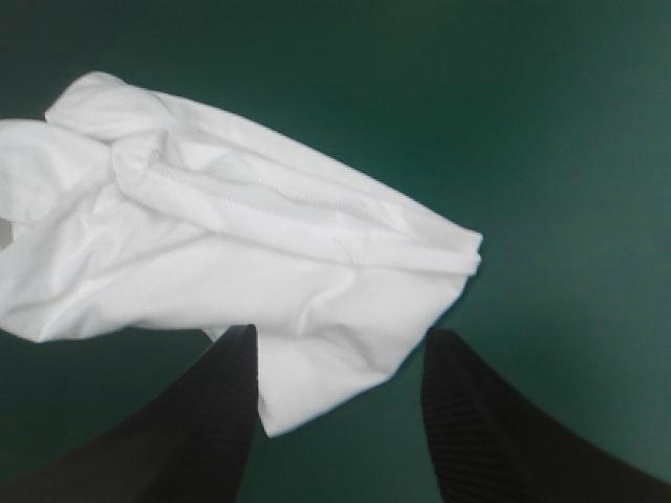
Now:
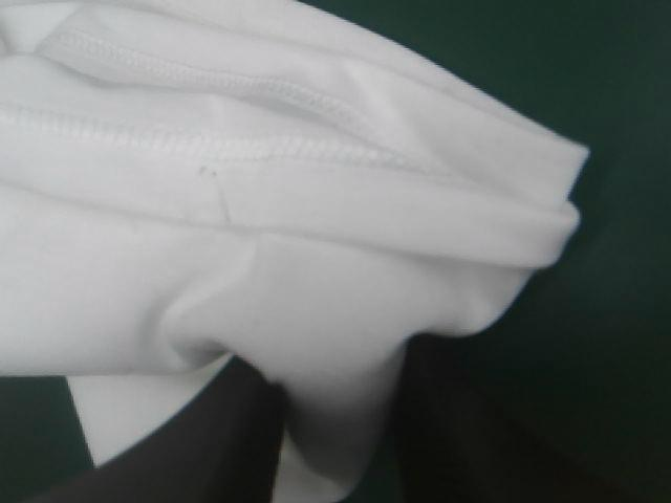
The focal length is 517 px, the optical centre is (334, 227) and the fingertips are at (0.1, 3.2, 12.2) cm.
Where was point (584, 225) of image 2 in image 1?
[484, 260]
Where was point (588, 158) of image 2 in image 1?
[483, 238]
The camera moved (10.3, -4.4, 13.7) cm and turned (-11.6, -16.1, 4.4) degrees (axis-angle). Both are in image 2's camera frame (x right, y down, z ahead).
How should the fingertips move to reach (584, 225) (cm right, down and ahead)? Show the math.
In image 1: (484, 260)
Lens distortion: small
Corrected for the turn = (484, 260) rotated by (11.6, 16.1, -4.4) degrees = (662, 132)
Parallax in y = 132 - 225 = -93 px
Pixels from centre = 132 - 227 = -95 px
Depth = (focal length * move down - pixels from centre * move ahead) / parallax = (517 * (-4.4) - (-95) * 13.7) / (-93) = (-2274.8 - (-1301.5)) / (-93) = -973.3 / (-93) = 10.5 cm
Right of the camera = (x - centre x) * depth / focal length = (584 - 334) * 10.5 / 517 = 5.1 cm
Down from the camera = (y - centre y) * depth / focal length = (225 - 227) * 10.5 / 517 = 0.0 cm
Offset = (right, down, depth) - fingertips = (5.1, 0.0, 10.5) - (0.1, 3.2, 12.2) = (5.0, -3.2, -1.7) cm
Between the fingers? no
